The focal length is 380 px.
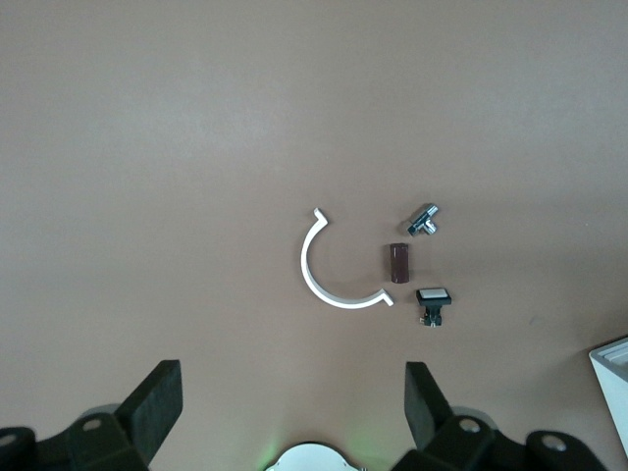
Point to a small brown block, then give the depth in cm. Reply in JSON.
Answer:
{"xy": [397, 263], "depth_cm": 60.8}

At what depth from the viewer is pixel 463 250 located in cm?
62.2

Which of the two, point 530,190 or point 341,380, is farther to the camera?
point 341,380

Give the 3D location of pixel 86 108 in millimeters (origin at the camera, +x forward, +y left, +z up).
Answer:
(605, 370, 211)

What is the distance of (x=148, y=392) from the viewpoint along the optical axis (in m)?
0.123

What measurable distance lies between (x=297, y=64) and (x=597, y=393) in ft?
2.477

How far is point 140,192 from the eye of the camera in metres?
0.631

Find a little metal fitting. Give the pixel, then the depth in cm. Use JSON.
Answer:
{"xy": [427, 221], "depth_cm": 59.6}

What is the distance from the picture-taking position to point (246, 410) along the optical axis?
711mm

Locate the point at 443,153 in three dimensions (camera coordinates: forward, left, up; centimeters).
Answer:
(59.1, -19.6, 13.4)

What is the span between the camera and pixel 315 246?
2.081ft

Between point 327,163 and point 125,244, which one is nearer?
point 327,163

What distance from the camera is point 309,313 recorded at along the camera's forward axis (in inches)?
26.03

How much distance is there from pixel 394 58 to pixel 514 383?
1.916 ft

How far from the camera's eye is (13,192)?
2.108ft

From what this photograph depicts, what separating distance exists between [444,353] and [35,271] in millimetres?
740

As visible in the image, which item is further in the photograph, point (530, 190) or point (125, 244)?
point (125, 244)

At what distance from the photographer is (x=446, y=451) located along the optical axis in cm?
9.4

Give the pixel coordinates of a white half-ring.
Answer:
(319, 290)

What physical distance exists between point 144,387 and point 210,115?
0.542m
